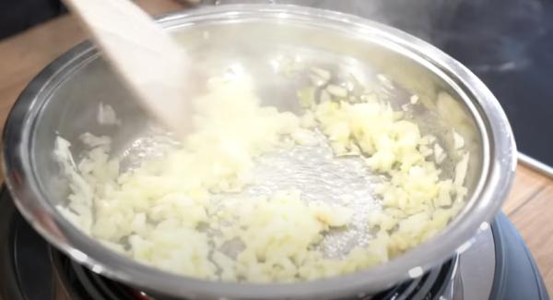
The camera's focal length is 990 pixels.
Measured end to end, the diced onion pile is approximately 195 mm.
